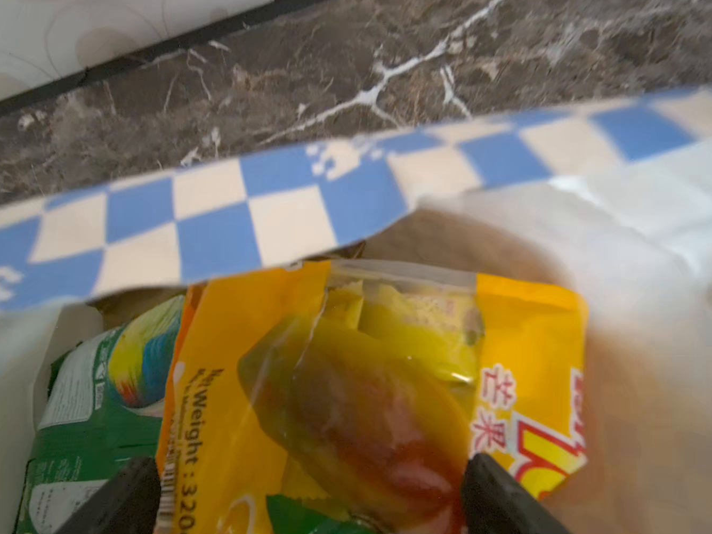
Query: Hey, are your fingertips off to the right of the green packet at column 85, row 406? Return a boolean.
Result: True
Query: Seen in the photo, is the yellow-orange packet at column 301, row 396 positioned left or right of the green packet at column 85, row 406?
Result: right
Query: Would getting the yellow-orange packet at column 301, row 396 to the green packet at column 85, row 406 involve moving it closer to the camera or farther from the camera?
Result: farther
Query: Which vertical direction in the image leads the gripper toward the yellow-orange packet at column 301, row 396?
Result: up
